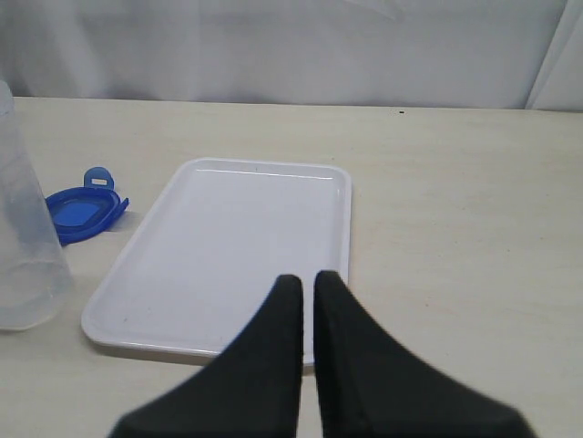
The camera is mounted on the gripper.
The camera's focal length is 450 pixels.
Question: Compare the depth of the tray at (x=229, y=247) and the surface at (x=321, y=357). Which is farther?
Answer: The tray at (x=229, y=247) lies farther out.

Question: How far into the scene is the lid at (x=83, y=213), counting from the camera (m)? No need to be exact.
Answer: About 0.47 m.

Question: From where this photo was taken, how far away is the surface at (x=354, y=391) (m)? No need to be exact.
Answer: Roughly 0.06 m.

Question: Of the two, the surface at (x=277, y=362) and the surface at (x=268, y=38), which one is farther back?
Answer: My answer is the surface at (x=268, y=38).

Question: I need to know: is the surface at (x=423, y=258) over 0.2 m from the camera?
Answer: yes

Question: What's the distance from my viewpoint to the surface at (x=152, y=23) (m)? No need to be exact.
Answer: Around 0.64 m.

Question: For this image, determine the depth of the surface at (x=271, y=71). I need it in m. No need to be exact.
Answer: Roughly 0.68 m from the viewpoint.

